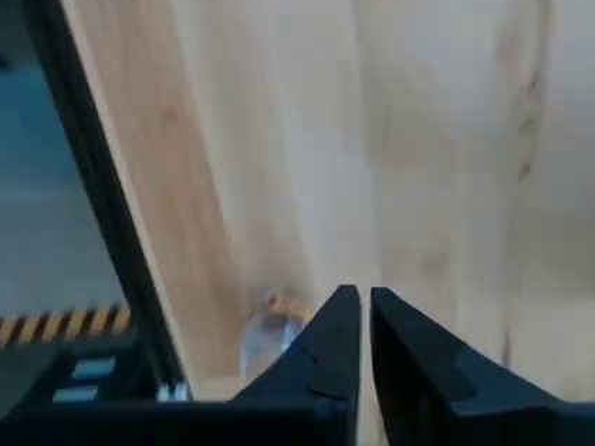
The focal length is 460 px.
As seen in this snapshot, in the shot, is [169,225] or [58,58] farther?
[169,225]

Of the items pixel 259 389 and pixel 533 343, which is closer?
pixel 259 389

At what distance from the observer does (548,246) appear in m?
0.267

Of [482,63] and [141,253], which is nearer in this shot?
[482,63]

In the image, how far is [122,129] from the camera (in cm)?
25.1

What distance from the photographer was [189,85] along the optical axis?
0.240m

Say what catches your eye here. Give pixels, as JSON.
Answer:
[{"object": "small clear jar", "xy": [267, 330]}]

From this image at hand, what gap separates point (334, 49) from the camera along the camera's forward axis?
23.0 cm

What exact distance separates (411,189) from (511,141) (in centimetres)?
6.0

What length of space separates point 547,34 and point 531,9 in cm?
1.5

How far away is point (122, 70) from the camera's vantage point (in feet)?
0.783

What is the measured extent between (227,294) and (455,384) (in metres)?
0.239

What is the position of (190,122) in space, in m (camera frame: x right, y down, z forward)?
(-0.056, -0.053, 0.248)

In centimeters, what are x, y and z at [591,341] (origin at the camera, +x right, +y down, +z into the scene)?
(19.5, 7.9, 29.3)

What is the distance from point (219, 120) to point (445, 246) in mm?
148

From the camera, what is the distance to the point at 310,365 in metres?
0.067

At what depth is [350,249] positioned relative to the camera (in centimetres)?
27.4

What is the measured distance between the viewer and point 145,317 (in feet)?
0.976
